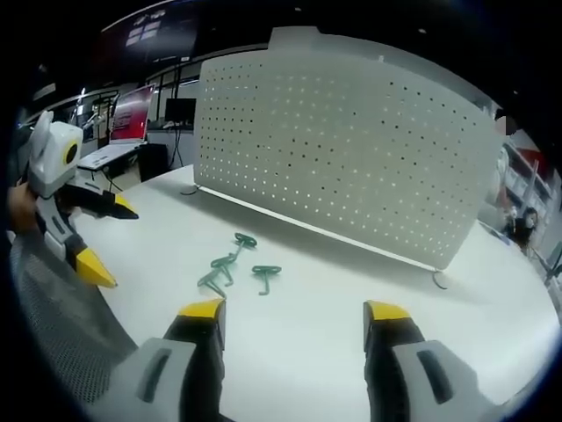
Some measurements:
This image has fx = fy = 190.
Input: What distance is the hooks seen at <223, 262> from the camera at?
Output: Around 267 millimeters.
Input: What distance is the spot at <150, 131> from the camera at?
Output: Around 2001 millimeters.
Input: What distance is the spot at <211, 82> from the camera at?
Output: Around 338 millimeters.
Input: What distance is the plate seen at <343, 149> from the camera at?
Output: Around 313 millimeters.
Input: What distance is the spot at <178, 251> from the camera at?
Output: Around 279 millimeters.
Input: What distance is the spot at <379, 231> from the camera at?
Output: Around 352 millimeters.
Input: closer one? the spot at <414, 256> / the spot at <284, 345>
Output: It's the spot at <284, 345>.
